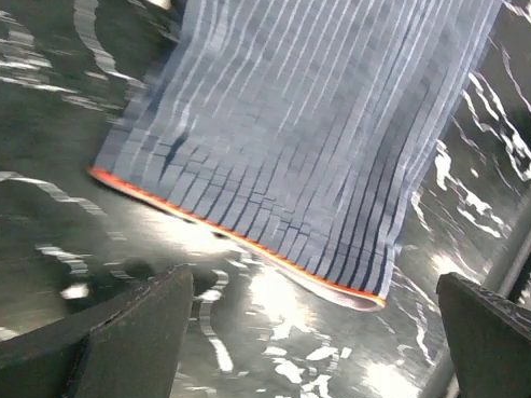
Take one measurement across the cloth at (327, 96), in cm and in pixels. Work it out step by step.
Actual span ≈ 15.4 cm
Edge pixels: (180, 38), (436, 139)
Apparent span = sqrt((436 - 180)^2 + (139 - 38)^2) = 275 px
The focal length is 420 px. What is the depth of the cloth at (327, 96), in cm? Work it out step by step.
Depth = focal length * actual span / apparent span = 420 * 15.4 / 275 = 23.5 cm
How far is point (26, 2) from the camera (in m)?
0.168
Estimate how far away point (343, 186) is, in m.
0.227
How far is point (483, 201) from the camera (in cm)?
29.6
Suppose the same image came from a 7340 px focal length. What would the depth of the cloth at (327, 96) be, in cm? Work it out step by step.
Depth = focal length * actual span / apparent span = 7340 * 15.4 / 275 = 411.0 cm
